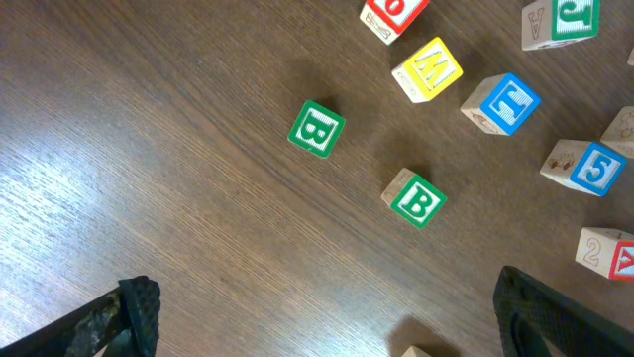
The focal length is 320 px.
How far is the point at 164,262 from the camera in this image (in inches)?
10.38

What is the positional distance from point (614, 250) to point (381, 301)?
0.573ft

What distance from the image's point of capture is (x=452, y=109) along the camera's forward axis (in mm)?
242

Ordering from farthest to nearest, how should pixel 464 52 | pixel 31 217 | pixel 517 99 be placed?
pixel 31 217 → pixel 464 52 → pixel 517 99

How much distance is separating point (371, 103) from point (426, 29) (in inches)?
2.56

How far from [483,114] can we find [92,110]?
0.28m

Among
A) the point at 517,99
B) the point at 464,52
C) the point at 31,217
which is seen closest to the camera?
the point at 517,99

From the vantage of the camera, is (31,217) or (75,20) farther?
(31,217)

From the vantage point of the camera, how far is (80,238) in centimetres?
25.9

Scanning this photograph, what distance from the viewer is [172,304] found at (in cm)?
27.1

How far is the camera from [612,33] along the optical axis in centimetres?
23.3

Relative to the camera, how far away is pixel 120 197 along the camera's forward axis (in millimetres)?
253

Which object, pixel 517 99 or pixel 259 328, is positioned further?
pixel 259 328

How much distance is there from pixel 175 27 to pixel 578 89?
0.30m

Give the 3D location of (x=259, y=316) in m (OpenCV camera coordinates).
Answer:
(-0.050, 0.118, 0.274)

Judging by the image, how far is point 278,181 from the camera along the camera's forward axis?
252 mm

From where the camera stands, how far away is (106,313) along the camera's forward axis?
0.07 metres

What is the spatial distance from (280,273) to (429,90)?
180 millimetres

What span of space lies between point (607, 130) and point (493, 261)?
5.19 inches

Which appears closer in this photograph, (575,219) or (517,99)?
(517,99)

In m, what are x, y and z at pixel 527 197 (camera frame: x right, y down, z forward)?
(0.168, 0.015, 0.255)

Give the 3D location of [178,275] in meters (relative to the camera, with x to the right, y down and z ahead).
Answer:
(-0.116, 0.080, 0.266)

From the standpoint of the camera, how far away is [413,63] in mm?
207
